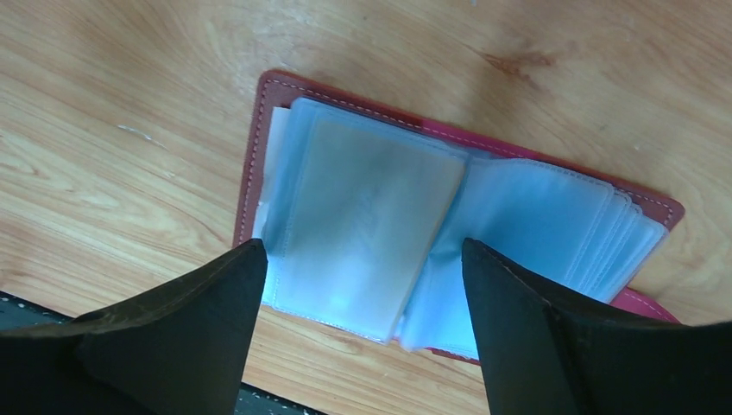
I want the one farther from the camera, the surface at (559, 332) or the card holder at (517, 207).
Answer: The card holder at (517, 207).
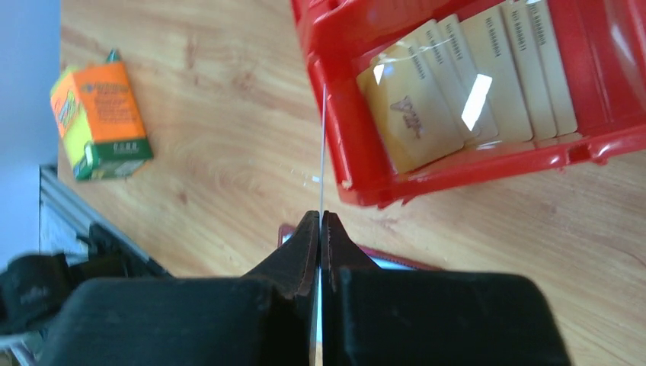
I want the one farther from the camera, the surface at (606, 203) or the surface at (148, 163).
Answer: The surface at (148, 163).
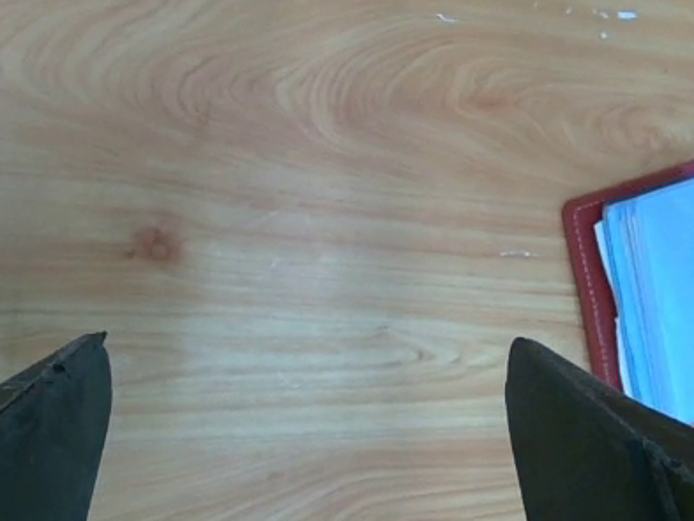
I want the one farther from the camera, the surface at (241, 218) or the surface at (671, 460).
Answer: The surface at (241, 218).
